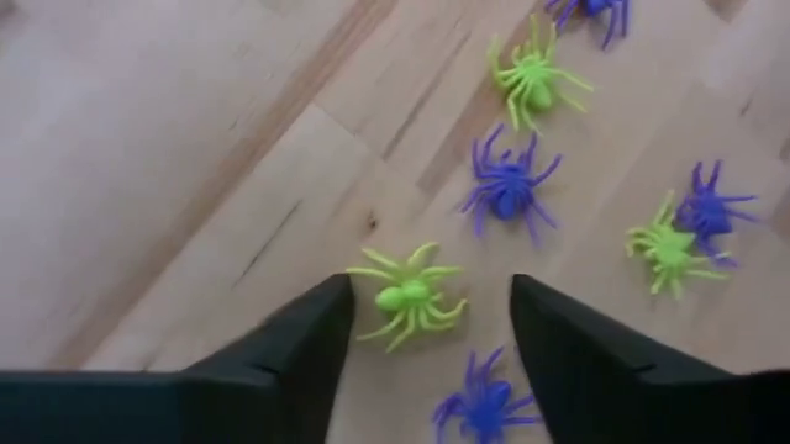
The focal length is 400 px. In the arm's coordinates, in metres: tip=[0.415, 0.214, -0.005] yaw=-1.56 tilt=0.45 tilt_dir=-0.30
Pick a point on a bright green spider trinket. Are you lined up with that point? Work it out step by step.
Bright green spider trinket: pixel (664, 244)
Spot straight below the gripper: (432, 294)
Error right in the picture: about 0.075 m
Error up in the picture: about 0.014 m
Picture right, in the arm's axes = (cos(yaw), sin(yaw)) = (cos(-1.56), sin(-1.56)) = (0.011, -1.000)
Picture up, in the arm's axes = (-sin(yaw), cos(yaw)) = (1.000, 0.011)
Move = error right * picture right + error up * picture up = 0.075 * (0.011, -1.000) + 0.014 * (1.000, 0.011) = (0.015, -0.075) m
Target = tip + move = (0.415, 0.214) + (0.015, -0.075) = (0.430, 0.139) m
Distance to move = sqrt(0.015^2 + (-0.075)^2) = 0.076 m
Lined up (within 0.02 m)? 0.076 >= 0.02, so no
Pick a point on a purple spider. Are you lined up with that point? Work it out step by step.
Purple spider: pixel (482, 406)
Spot straight below the gripper: (432, 294)
Error right in the picture: about 0.015 m
Error up in the picture: about -0.032 m
Picture right, in the arm's axes = (cos(yaw), sin(yaw)) = (cos(-1.56), sin(-1.56)) = (0.011, -1.000)
Picture up, in the arm's axes = (-sin(yaw), cos(yaw)) = (1.000, 0.011)
Move = error right * picture right + error up * picture up = 0.015 * (0.011, -1.000) + (-0.032) * (1.000, 0.011) = (-0.032, -0.015) m
Target = tip + move = (0.415, 0.214) + (-0.032, -0.015) = (0.383, 0.199) m
Distance to move = sqrt((-0.032)^2 + (-0.015)^2) = 0.035 m
Lined up (within 0.02 m)? 0.035 >= 0.02, so no
